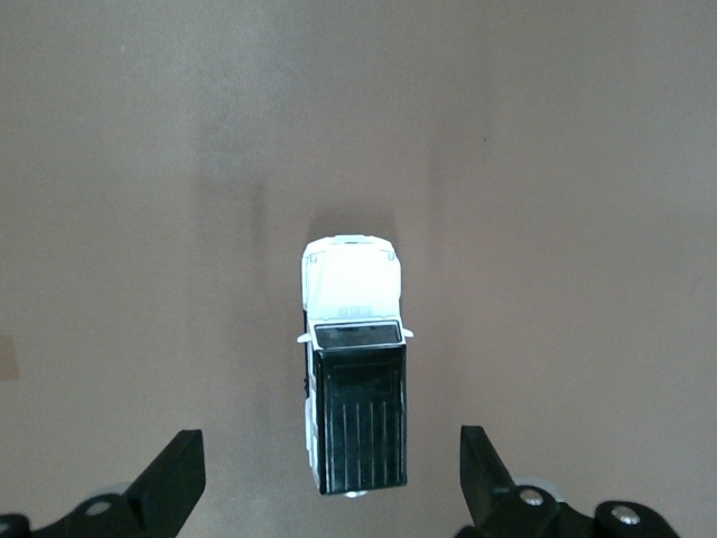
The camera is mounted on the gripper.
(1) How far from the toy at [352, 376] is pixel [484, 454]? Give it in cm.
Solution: 8.0
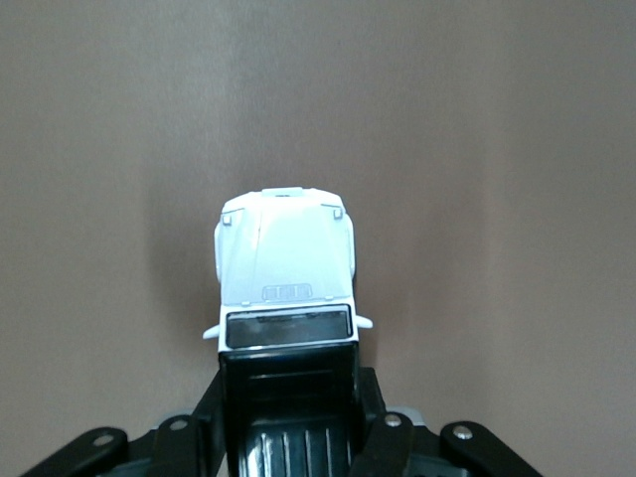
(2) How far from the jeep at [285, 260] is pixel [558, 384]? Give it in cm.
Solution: 14.1
